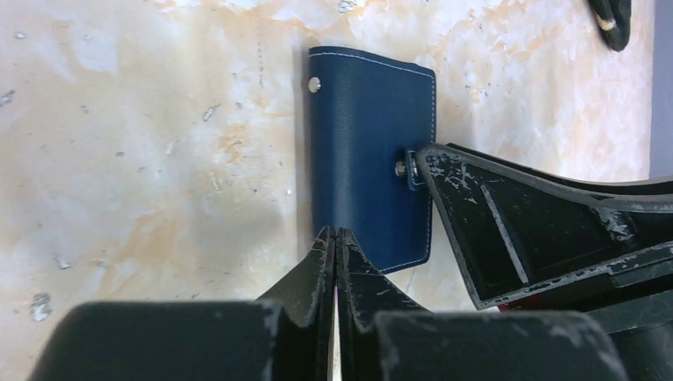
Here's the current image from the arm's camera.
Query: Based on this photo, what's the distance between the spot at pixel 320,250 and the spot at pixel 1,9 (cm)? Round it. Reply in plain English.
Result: The spot at pixel 1,9 lies at a distance from the spot at pixel 320,250 of about 12 cm.
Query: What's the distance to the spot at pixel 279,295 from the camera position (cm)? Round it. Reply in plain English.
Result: From the viewpoint of this photo, the spot at pixel 279,295 is 8 cm away.
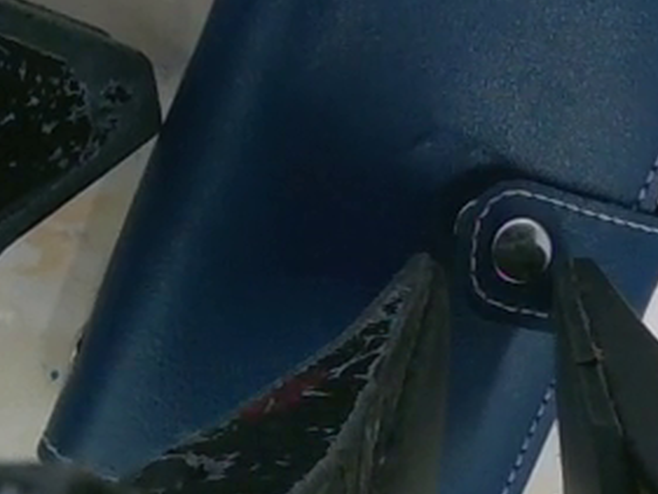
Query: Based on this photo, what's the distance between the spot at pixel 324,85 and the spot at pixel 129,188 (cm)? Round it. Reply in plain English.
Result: The spot at pixel 129,188 lies at a distance from the spot at pixel 324,85 of about 3 cm.
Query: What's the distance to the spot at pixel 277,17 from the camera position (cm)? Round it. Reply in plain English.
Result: From the viewpoint of this photo, the spot at pixel 277,17 is 14 cm away.
